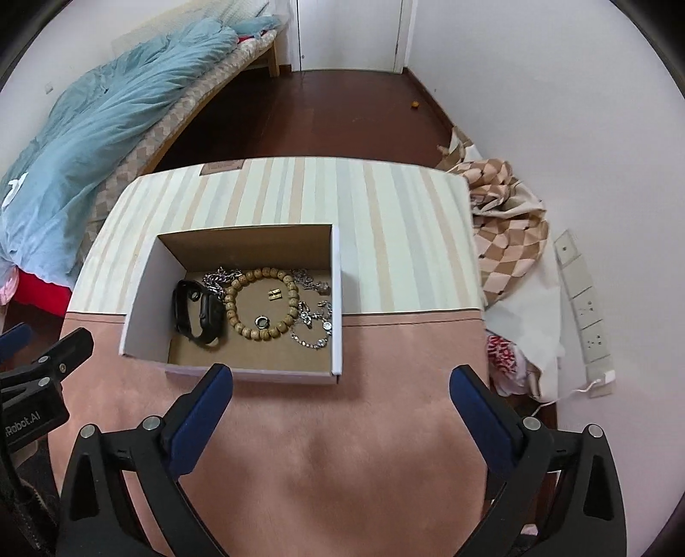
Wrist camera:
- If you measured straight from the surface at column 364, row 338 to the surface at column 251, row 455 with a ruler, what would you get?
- 15.2 cm
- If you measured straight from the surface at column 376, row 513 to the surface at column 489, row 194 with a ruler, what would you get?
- 71.8 cm
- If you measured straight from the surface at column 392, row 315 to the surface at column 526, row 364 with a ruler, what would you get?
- 45.7 cm
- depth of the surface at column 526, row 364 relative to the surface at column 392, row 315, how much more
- 22.2 cm
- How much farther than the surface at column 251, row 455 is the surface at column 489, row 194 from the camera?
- 39.8 cm
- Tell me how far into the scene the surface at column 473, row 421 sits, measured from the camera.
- 8.3 cm
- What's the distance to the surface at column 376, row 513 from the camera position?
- 17.1 cm
